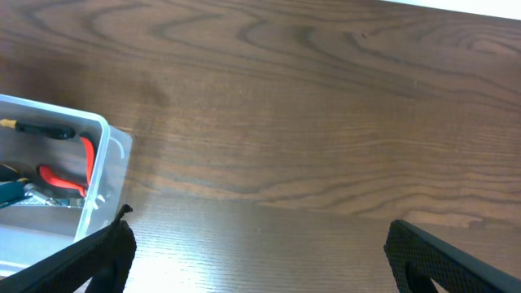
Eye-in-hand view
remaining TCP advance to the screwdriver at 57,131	269 mm
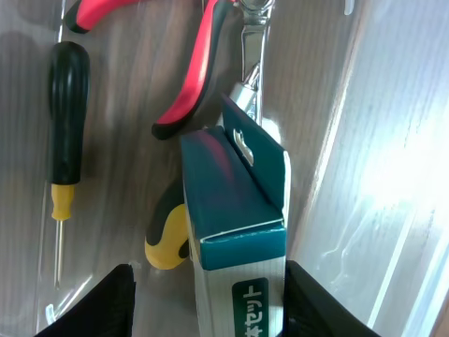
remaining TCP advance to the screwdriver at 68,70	93 mm
